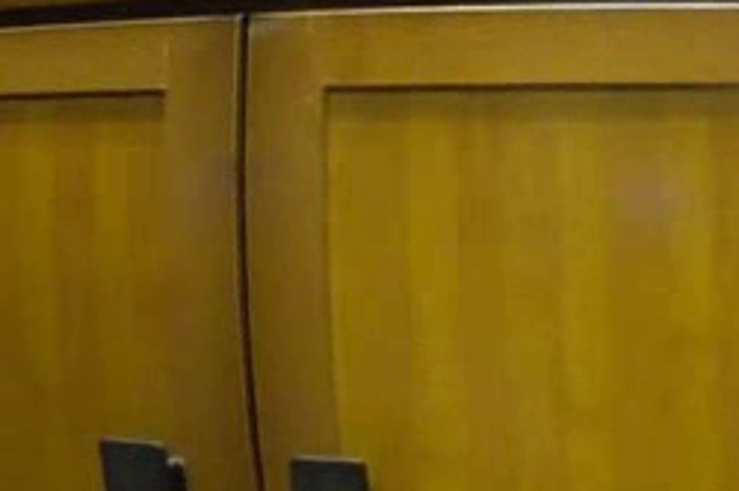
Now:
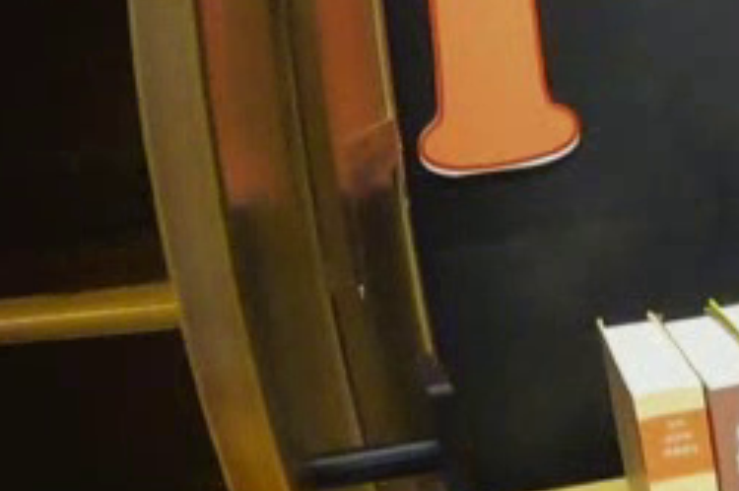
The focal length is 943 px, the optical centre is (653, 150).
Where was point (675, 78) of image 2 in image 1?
out of view
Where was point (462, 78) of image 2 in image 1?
out of view
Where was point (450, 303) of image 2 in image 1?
out of view
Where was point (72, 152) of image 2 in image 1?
hidden
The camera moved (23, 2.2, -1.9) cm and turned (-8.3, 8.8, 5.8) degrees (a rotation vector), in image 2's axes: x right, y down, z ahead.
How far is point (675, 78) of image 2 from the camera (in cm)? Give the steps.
Match in image 1: out of view, so can't triangulate
Depth ≈ 107.6 cm
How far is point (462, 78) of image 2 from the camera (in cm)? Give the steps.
Match in image 1: out of view, so can't triangulate
Depth ≈ 100.8 cm
